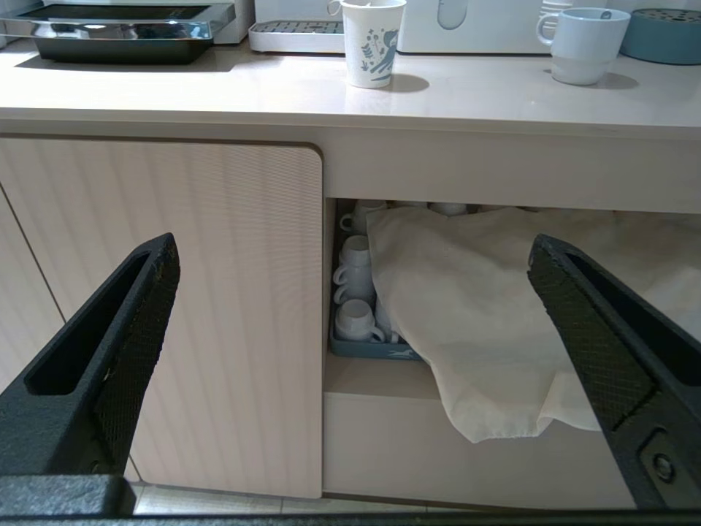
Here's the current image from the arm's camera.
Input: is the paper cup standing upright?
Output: Yes, it's upright.
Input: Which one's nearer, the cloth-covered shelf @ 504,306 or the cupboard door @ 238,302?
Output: the cupboard door
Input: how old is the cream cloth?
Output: Can't tell from the photo.
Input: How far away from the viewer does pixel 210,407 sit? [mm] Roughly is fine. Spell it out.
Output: eight hundred thirty-six millimetres
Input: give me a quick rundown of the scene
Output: A light countertop holds a patterned paper cup, a white mug and parts of some appliances. Below it, an open cupboard section has white cups in a blue-grey tray, partly covered by a cream cloth, next to a pale wood-look panel. Two black gripper fingers reach in from the left and right.
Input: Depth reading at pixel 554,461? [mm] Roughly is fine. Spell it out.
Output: nine hundred nine millimetres
